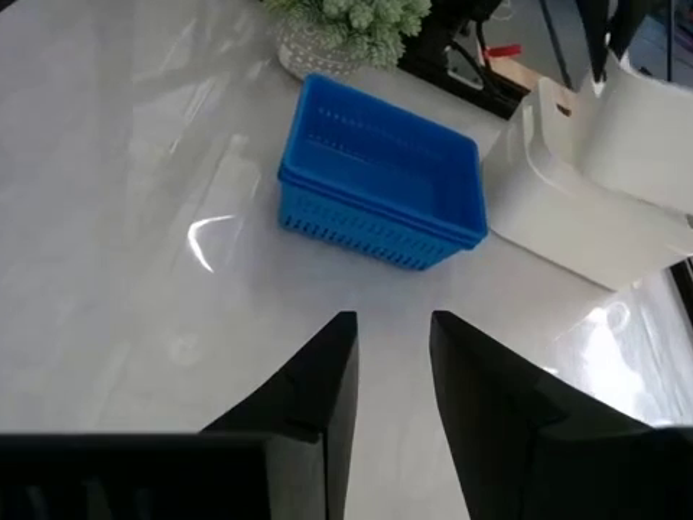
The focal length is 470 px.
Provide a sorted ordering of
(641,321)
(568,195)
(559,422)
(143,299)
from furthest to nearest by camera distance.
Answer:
(641,321)
(568,195)
(143,299)
(559,422)

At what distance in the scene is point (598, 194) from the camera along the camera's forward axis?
0.391 meters

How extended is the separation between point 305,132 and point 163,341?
0.669ft

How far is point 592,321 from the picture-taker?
1.420 ft

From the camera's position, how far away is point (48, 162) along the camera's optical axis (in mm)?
312

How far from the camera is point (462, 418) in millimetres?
84

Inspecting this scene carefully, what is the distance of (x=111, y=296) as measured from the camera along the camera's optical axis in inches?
11.04

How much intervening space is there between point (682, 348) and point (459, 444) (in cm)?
49.4

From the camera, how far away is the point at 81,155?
0.325m

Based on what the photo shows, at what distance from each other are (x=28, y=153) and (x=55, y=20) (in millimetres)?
146

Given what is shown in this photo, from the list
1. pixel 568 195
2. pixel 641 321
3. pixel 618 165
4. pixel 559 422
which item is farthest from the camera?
pixel 641 321

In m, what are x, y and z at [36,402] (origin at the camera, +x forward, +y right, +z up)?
(0.238, -0.154, -0.071)

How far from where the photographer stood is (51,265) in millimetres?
277

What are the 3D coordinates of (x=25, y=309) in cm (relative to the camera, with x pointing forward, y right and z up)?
(25.9, -17.4, -2.7)

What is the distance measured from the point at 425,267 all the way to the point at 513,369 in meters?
0.300

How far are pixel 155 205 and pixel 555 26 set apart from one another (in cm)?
356.8

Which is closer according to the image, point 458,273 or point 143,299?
point 143,299

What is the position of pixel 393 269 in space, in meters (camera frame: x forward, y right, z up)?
(0.375, 0.038, -0.007)

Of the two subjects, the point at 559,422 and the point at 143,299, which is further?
the point at 143,299

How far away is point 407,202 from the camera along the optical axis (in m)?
0.406

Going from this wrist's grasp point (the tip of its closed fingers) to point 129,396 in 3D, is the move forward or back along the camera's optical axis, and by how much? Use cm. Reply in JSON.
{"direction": "forward", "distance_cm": 14.6}

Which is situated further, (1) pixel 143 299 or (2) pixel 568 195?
(2) pixel 568 195

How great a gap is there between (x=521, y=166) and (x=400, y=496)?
28.0cm

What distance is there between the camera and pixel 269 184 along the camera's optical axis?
14.75 inches

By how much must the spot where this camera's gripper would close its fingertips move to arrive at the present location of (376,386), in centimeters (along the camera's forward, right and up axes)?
(20.4, 0.6, -6.6)

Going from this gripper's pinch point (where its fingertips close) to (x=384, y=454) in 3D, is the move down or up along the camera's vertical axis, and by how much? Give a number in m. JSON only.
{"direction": "down", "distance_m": 0.102}

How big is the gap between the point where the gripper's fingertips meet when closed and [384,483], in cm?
20.6
